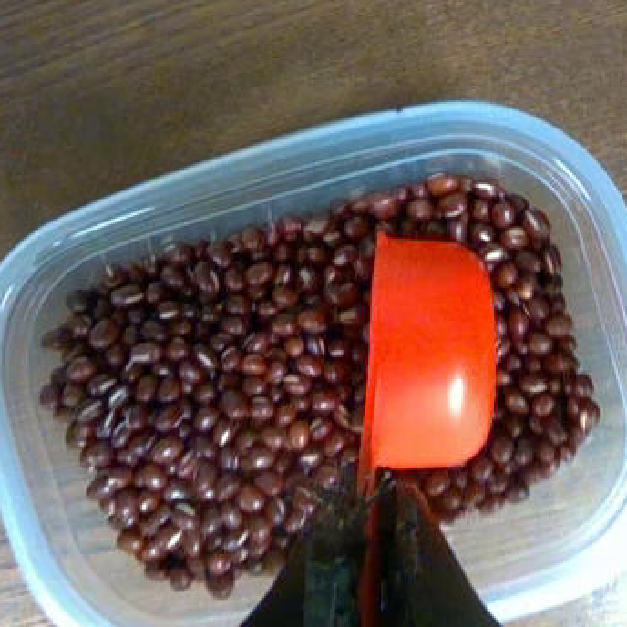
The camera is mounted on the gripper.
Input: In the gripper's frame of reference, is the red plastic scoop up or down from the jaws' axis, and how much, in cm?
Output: 0.6 cm up
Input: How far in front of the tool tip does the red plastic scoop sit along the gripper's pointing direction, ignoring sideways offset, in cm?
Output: approximately 4.0 cm
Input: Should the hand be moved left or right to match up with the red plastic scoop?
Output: right
